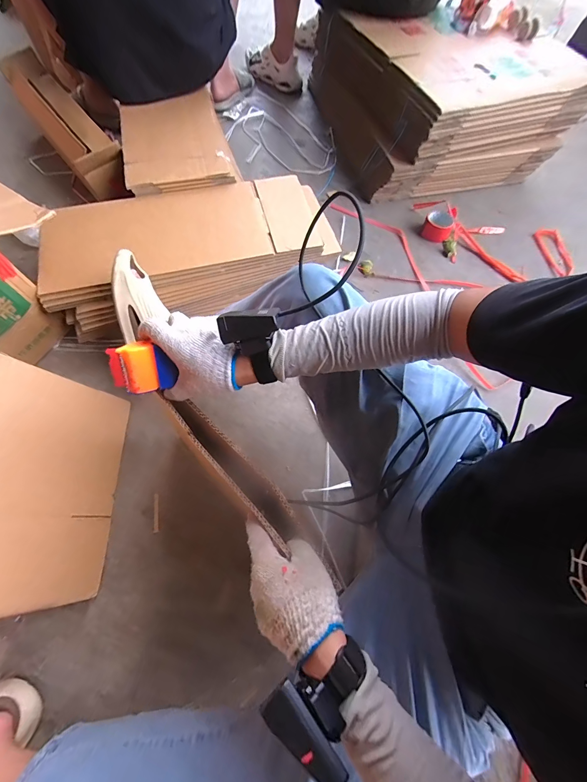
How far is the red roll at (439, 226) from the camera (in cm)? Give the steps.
Edges: (421, 227), (454, 227)
Real span ≈ 9.9 cm
Span in pixels = 454 - 421 = 33 px
Focal length ≈ 320 px
Depth = focal length × real span / span in pixels = 320 × 9.9 / 33 = 96.0 cm
